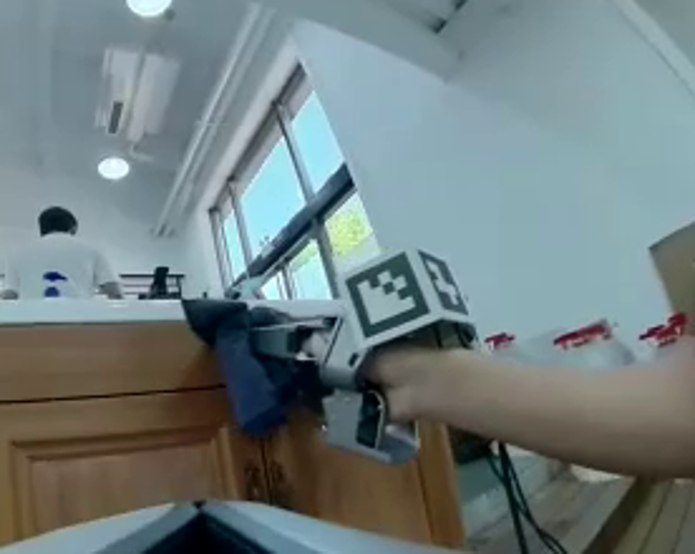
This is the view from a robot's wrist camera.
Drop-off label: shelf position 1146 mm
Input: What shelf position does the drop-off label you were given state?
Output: 1146 mm
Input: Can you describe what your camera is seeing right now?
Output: A person's arm reaches in from the right with a hand-held gripper marked with black-and-white patterns, next to a dark blue cloth hanging over the edge of a wooden cabinet, in a white room with windows and another person in the background.
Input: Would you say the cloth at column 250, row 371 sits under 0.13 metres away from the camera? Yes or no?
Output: no
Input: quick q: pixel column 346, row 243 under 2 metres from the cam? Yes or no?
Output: no
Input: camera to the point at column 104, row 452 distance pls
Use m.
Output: Estimated at 0.26 metres.
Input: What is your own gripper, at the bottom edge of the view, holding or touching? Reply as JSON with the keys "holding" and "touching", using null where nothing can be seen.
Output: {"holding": null, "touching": null}
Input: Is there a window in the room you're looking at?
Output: Yes, there is a window in the room.
